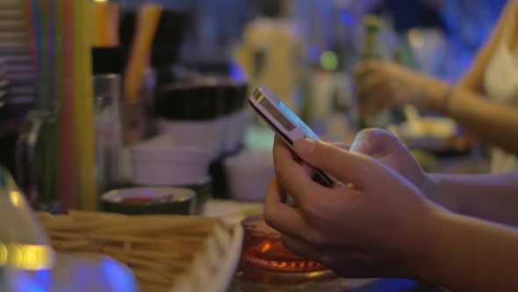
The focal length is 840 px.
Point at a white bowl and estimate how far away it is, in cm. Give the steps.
Pixel: (169, 163)
Edge pixels: (132, 161), (209, 164)
Apparent span = sqrt((209 - 132)**2 + (164 - 161)**2) = 77 px
Physical span ~ 9.6 cm
Depth = focal length * physical span / apparent span = 840 * 9.6 / 77 = 104.7 cm
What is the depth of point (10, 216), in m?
0.666
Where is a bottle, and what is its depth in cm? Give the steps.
Pixel: (369, 54)
Edge pixels: (361, 129), (373, 14)
Apparent span = sqrt((373 - 361)**2 + (129 - 14)**2) = 116 px
Physical span ~ 23.6 cm
Depth = focal length * physical span / apparent span = 840 * 23.6 / 116 = 170.9 cm
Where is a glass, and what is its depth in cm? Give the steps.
Pixel: (70, 143)
Edge pixels: (51, 212), (91, 78)
Apparent span = sqrt((91 - 51)**2 + (212 - 78)**2) = 140 px
Physical span ~ 14.9 cm
Depth = focal length * physical span / apparent span = 840 * 14.9 / 140 = 89.4 cm
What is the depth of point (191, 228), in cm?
76.0
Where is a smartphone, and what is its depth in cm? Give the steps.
Pixel: (284, 123)
Edge pixels: (255, 89), (335, 182)
Apparent span = sqrt((335 - 255)**2 + (182 - 89)**2) = 123 px
Physical span ~ 10.9 cm
Depth = focal length * physical span / apparent span = 840 * 10.9 / 123 = 74.4 cm
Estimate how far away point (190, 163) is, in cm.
103.8
